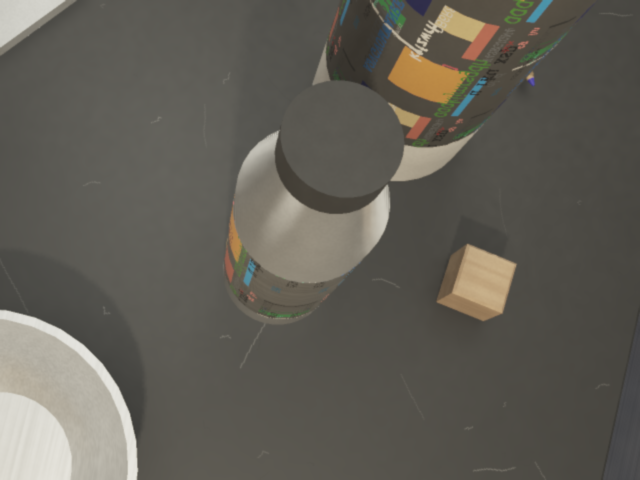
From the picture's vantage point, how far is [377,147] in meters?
0.172

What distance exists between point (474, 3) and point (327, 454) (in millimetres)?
182

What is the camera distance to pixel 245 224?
0.673 ft

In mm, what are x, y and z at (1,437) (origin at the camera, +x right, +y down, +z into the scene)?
(-119, 74, 269)

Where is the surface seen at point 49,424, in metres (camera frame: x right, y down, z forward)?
(-0.103, 0.070, 0.273)

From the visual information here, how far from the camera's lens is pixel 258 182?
0.195 meters

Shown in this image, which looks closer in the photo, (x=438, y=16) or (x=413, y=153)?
(x=438, y=16)

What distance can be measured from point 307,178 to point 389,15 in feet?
0.275

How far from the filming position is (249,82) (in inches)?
12.93

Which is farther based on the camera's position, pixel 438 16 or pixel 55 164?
pixel 55 164

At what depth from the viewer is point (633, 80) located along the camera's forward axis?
14.33 inches

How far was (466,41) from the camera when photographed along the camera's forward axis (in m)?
0.214

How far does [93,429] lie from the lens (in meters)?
0.266

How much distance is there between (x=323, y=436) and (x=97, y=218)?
13.0cm

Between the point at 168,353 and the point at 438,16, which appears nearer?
the point at 438,16

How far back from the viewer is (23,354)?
265 mm

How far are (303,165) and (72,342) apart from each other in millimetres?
129
